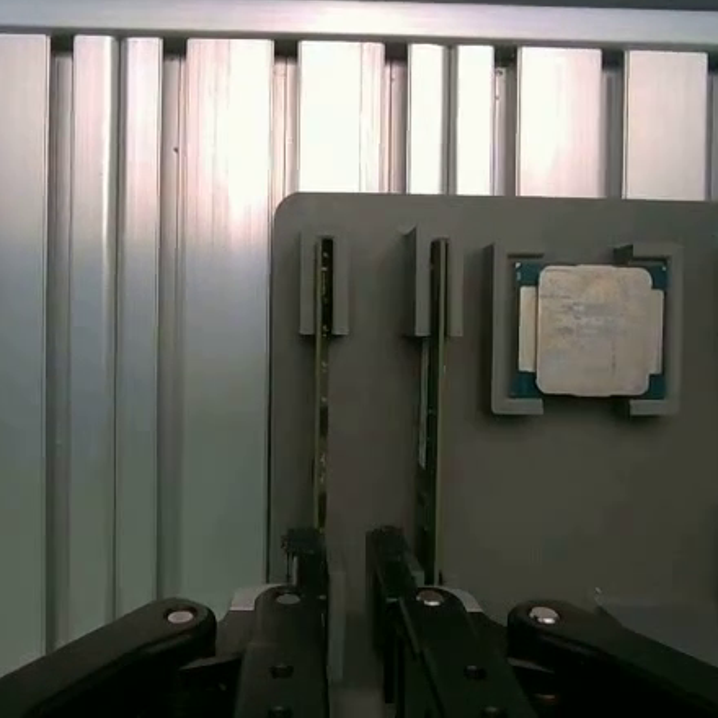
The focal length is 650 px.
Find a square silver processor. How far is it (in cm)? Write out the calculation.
Pixel: (598, 314)
Opposite edges: (522, 330), (661, 330)
Size in the image = 661 - 522 = 139 px
True size ~ 4.7 cm
Depth = focal length * true size / size in the image = 650 * 4.7 / 139 = 22.0 cm
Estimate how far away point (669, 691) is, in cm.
8.1
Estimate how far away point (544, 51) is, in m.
0.232
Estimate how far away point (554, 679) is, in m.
0.096
